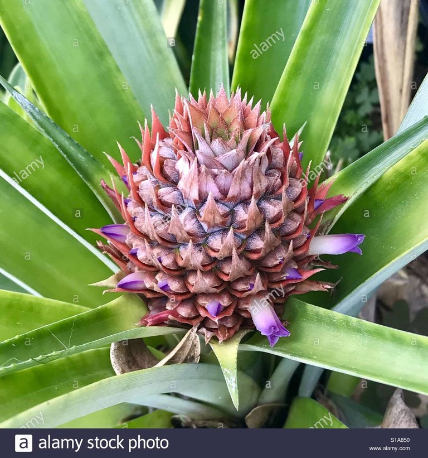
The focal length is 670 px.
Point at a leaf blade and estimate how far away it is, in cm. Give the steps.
Pixel: (229, 362)
Edges: (228, 340), (237, 410)
Size in pixels = √((237 - 228)² + (410 - 340)²) = 71 px
Real size ≈ 2.6 cm
Distance = focal length × real size / size in pixels = 670 × 2.6 / 71 = 24.5 cm
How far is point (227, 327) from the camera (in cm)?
25.9
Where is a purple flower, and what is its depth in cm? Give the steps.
Pixel: (336, 244)
Edges: (309, 246), (362, 241)
Size in pixels = √((362 - 309)² + (246 - 241)²) = 53 px
Real size ≈ 2.0 cm
Distance = focal length × real size / size in pixels = 670 × 2.0 / 53 = 25.3 cm
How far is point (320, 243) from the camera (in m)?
0.262
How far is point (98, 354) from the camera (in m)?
0.279
